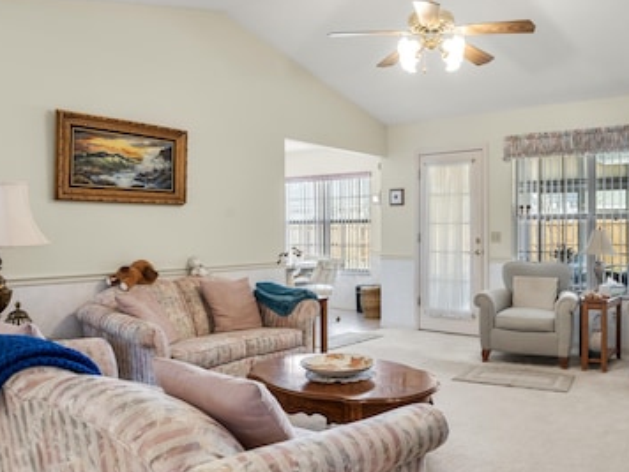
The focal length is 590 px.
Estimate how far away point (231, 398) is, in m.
1.55
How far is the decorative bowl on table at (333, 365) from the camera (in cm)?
303.3
